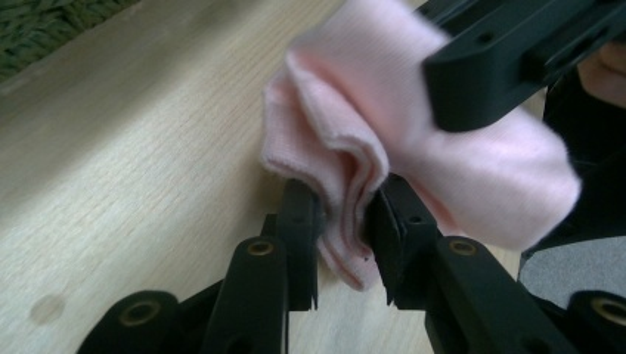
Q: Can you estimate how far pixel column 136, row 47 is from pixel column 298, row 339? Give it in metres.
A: About 0.107 meters.
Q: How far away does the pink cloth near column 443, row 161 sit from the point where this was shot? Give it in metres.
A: About 0.073 meters.
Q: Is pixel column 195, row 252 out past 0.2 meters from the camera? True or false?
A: False.
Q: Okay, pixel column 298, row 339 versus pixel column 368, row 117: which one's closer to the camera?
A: Pixel column 368, row 117.
